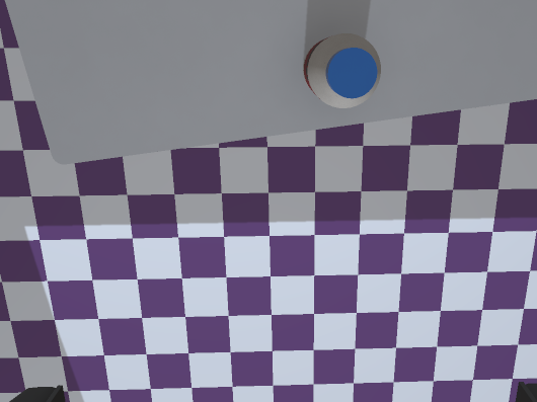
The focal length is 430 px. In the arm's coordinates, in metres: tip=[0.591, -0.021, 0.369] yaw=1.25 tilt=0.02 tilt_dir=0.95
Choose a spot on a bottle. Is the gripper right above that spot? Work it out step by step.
Bottle: pixel (342, 70)
Going straight down, the gripper lands at: (282, 130)
Offset right in the picture ~ 0.036 m
Offset up in the picture ~ 0.054 m
Picture right, in the arm's axes = (cos(yaw), sin(yaw)) = (cos(1.25), sin(1.25)) = (0.315, 0.949)
Picture up, in the arm's axes = (-sin(yaw), cos(yaw)) = (-0.949, 0.315)
Move = offset right * picture right + offset up * picture up = 0.036 * (0.315, 0.949) + 0.054 * (-0.949, 0.315) = (-0.040, 0.051) m
Target = tip + move = (0.591, -0.021) + (-0.040, 0.051) = (0.551, 0.030) m
Length of the move = sqrt((-0.040)**2 + 0.051**2) = 0.065 m
Lined up (within 0.02 m)? 0.065 >= 0.02, so no
